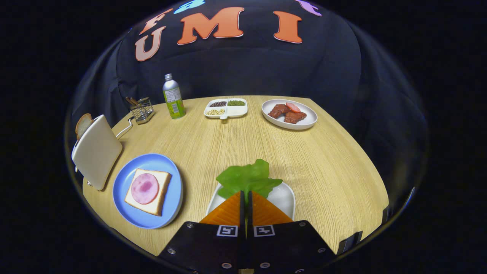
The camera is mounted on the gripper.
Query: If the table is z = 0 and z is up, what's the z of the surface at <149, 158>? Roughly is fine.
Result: ~3 cm
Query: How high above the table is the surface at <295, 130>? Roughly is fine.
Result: ~0 cm
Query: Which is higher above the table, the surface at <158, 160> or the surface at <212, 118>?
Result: the surface at <158, 160>
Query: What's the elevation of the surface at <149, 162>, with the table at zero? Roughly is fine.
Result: ~2 cm
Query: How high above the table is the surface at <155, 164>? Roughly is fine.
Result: ~2 cm
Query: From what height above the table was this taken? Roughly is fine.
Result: ~22 cm
